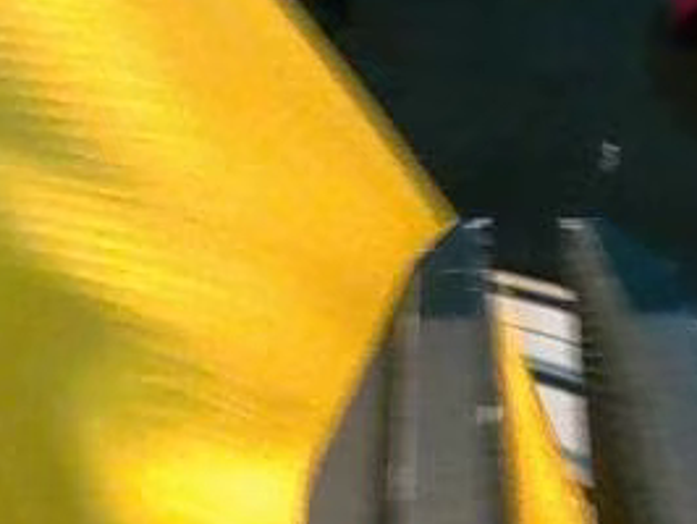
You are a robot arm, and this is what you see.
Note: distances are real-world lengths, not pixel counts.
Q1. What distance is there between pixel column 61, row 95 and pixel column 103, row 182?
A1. 1.0 centimetres.

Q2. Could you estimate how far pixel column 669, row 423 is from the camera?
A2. 7.7 centimetres.

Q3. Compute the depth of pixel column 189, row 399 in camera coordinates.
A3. 10.3 centimetres.

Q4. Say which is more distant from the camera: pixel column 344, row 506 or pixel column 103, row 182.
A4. Pixel column 103, row 182.

